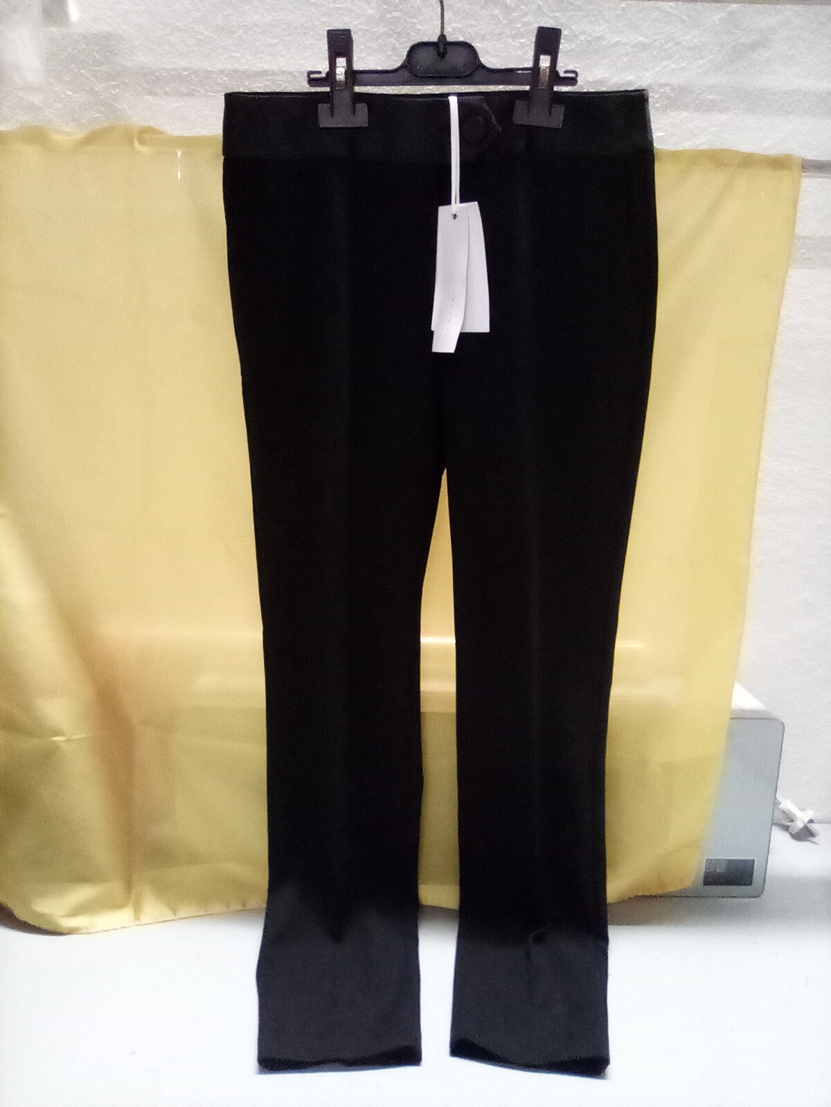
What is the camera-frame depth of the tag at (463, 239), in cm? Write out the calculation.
Edges: (454, 95), (454, 351)
Physical size across the view ≈ 21.5 cm
Size in pixels = 351 − 95 = 256 px
Focal length ≈ 900 px
Distance from the camera = focal length × physical size / size in pixels = 900 × 21.5 / 256 = 75.6 cm
